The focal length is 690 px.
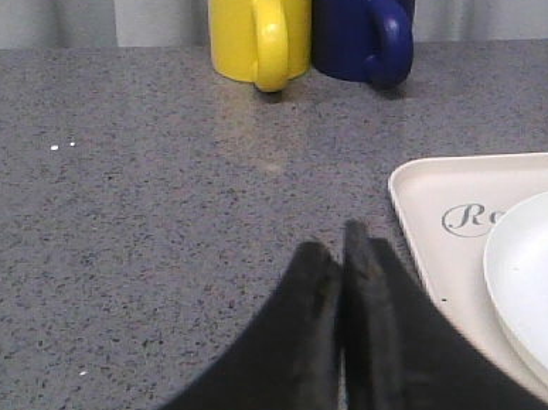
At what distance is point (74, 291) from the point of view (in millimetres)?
373

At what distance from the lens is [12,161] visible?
483mm

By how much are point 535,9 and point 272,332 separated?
0.643 metres

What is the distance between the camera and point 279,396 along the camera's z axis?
7.2 centimetres

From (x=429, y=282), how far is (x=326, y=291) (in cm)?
26.9

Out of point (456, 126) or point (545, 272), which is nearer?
point (545, 272)

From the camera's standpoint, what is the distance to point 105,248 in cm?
40.2

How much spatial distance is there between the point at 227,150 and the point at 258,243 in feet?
0.363

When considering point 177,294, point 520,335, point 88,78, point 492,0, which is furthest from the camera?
point 492,0

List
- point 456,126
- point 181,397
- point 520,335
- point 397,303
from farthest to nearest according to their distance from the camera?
1. point 456,126
2. point 520,335
3. point 397,303
4. point 181,397

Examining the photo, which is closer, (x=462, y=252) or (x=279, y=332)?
(x=279, y=332)

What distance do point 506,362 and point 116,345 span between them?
0.180m

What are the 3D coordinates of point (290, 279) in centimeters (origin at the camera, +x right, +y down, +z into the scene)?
(0.3, 1.1, 10.5)

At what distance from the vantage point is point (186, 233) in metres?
0.411

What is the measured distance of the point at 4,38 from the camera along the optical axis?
2.119 feet

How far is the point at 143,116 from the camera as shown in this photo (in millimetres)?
534

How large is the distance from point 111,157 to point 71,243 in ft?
0.308

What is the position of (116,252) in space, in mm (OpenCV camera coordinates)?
(-86, 25, 398)

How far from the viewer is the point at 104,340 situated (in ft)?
1.130

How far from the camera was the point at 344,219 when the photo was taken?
417 millimetres

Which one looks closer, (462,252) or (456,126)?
(462,252)

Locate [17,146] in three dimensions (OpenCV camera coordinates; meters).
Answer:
(-0.176, -0.042, 0.499)
